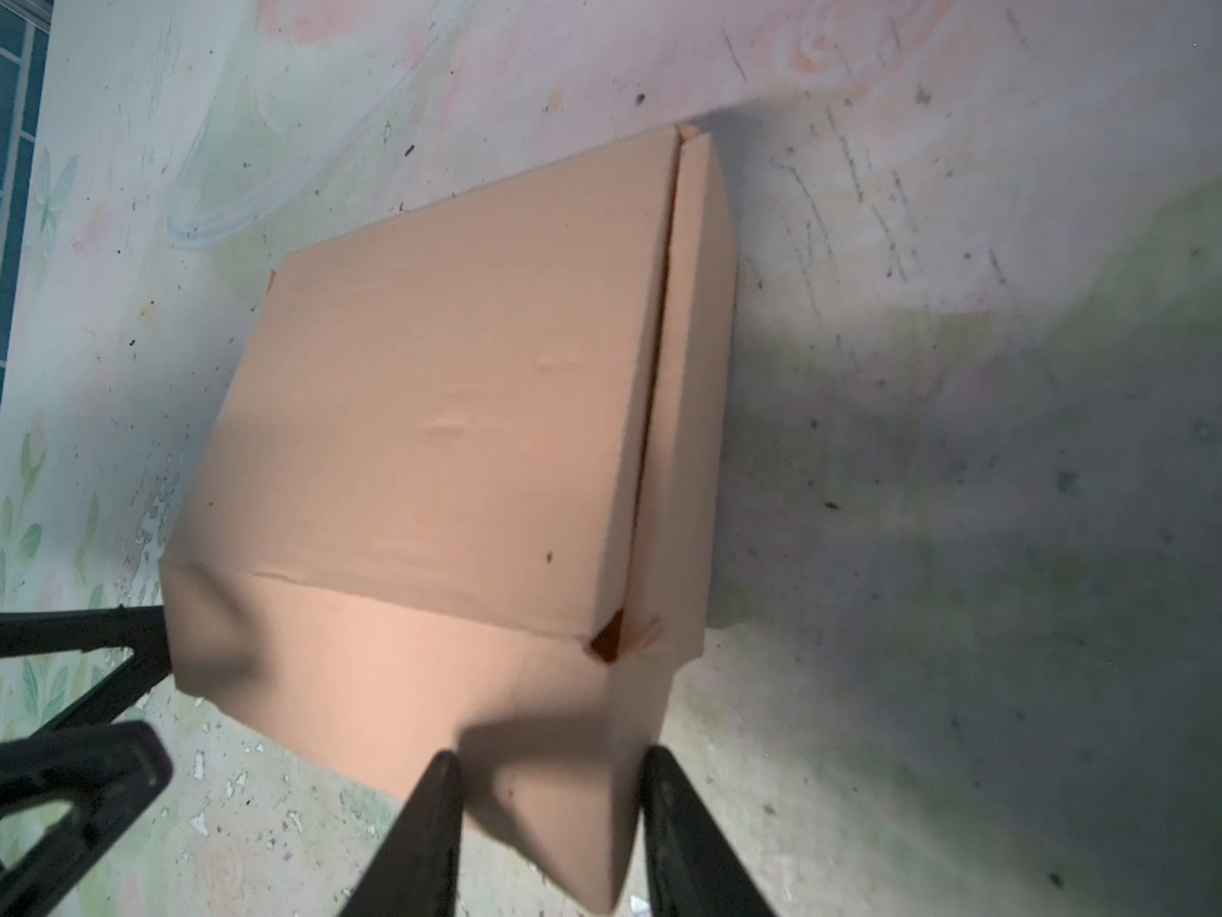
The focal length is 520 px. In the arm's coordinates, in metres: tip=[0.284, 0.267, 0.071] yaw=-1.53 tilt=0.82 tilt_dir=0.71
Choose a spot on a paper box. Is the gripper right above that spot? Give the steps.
Paper box: at (435, 558)
Spot straight below the gripper: (537, 776)
Offset right in the picture ≈ -0.018 m
Offset up in the picture ≈ 0.037 m
Picture right, in the arm's axes = (cos(yaw), sin(yaw)) = (cos(-1.53), sin(-1.53)) = (0.041, -0.999)
Picture up, in the arm's axes = (-sin(yaw), cos(yaw)) = (0.999, 0.041)
Move = offset right * picture right + offset up * picture up = -0.018 * (0.041, -0.999) + 0.037 * (0.999, 0.041) = (0.036, 0.019) m
New position = tip + move = (0.284, 0.267) + (0.036, 0.019) = (0.320, 0.286) m
Length of the move = sqrt(0.036^2 + 0.019^2) = 0.041 m
Lined up (within 0.02 m)? 0.041 >= 0.02, so no
